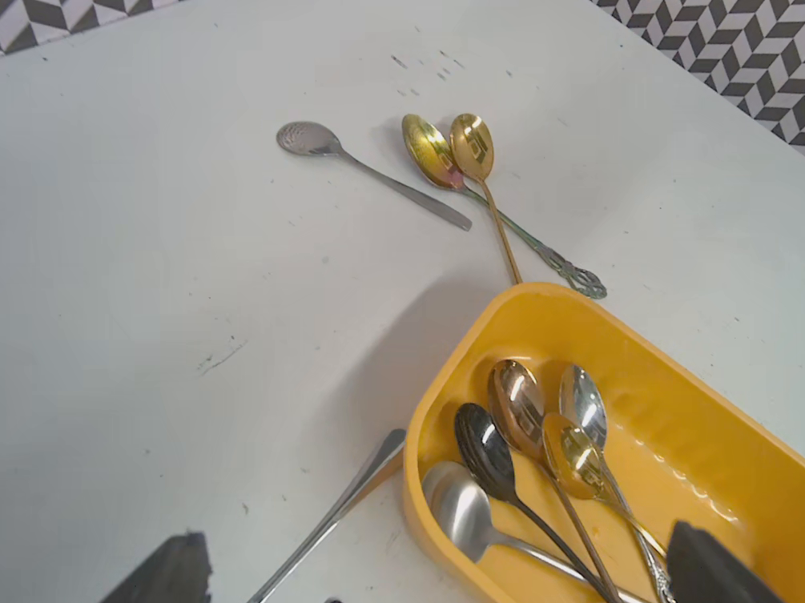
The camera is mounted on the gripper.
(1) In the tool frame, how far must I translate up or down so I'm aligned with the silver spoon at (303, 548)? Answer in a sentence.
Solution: In the tool frame, the vertical correction needed to align with the silver spoon at (303, 548) is 16.8 centimeters down.
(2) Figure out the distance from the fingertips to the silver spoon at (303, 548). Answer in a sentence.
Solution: The silver spoon at (303, 548) sits 21.3 centimeters from the gripper's fingertips.
